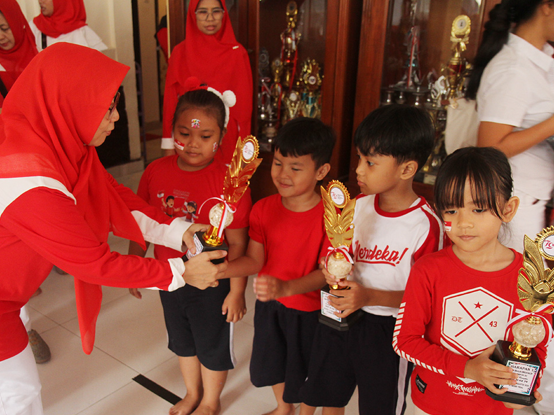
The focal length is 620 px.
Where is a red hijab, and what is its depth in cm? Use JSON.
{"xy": [54, 146], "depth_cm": 153.8}
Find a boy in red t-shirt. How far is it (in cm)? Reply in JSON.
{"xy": [289, 274], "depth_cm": 185.1}
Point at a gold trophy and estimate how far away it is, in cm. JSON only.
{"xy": [537, 307], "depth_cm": 132.9}
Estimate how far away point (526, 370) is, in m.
1.336
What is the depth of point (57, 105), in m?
1.525
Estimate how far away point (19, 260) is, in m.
1.589
